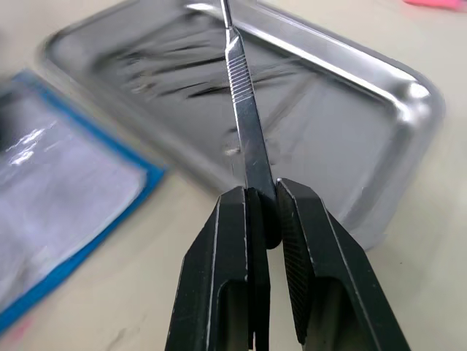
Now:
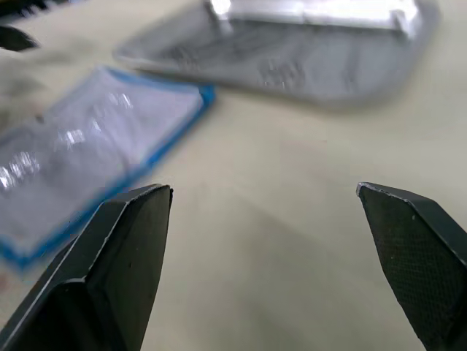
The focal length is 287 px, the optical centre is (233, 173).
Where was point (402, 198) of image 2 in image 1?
on the gripper
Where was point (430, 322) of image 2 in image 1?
on the gripper
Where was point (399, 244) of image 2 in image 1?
on the gripper
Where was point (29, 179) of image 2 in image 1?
out of view
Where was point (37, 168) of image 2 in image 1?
out of view
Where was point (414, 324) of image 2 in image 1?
on the gripper
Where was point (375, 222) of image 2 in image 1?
on the gripper
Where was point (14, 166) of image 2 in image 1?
out of view
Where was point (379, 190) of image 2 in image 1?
on the gripper
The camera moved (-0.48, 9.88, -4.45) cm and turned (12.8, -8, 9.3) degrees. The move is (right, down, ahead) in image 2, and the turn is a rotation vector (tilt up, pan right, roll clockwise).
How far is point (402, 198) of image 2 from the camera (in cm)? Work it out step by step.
Same point in image 1: it moves with the camera, so can't triangulate
Depth by eye: about 7.4 cm
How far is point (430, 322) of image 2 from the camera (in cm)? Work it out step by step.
Same point in image 1: it moves with the camera, so can't triangulate
Depth by eye: about 6.5 cm
